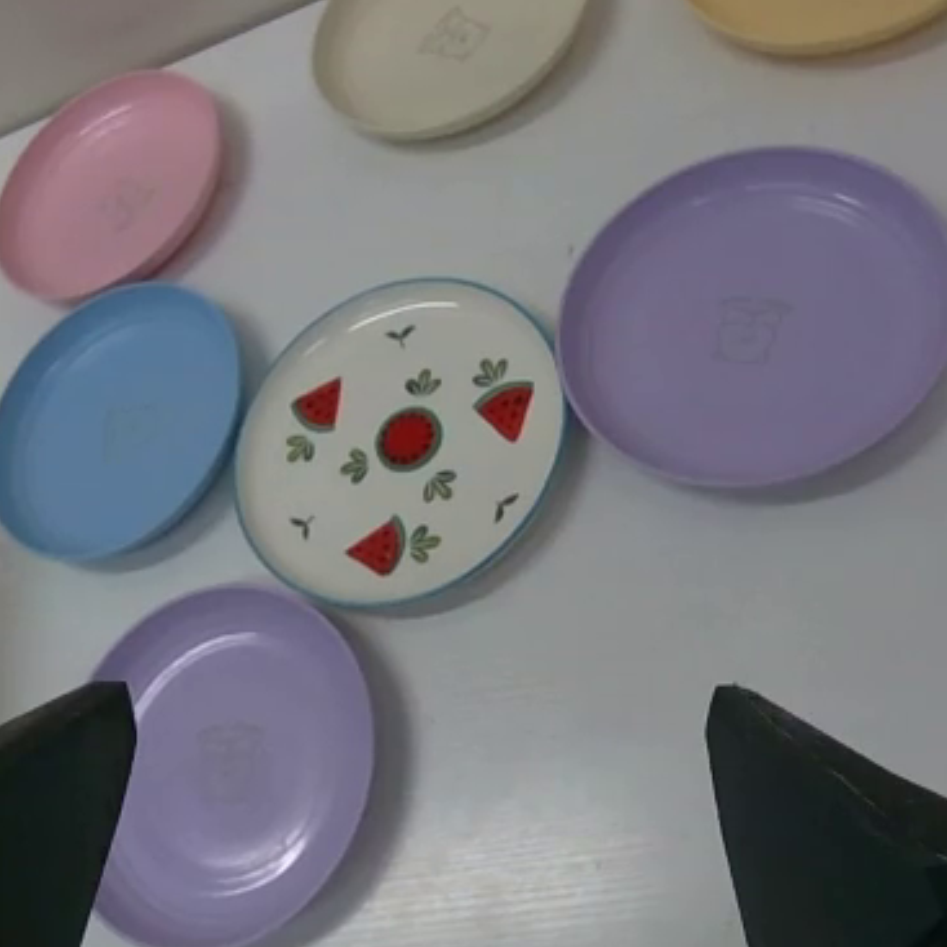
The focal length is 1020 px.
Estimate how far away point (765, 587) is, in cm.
48.8
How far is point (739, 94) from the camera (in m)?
0.588
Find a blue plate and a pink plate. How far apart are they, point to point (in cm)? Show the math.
Blue plate: pixel (117, 414), depth ≈ 67.8 cm
Pink plate: pixel (107, 189), depth ≈ 76.4 cm
Difference in the image plane ≈ 18.9 cm
Depth difference = 76.4 - 67.8 = 8.6 cm
Total distance = sqrt(difference in the image plane^2 + depth difference^2) = sqrt(18.9^2 + 8.6^2) = 20.8 cm
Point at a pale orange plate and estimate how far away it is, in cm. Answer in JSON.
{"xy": [772, 9], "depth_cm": 59.0}
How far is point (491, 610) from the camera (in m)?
0.536
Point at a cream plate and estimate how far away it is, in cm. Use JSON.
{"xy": [427, 52], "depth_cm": 68.7}
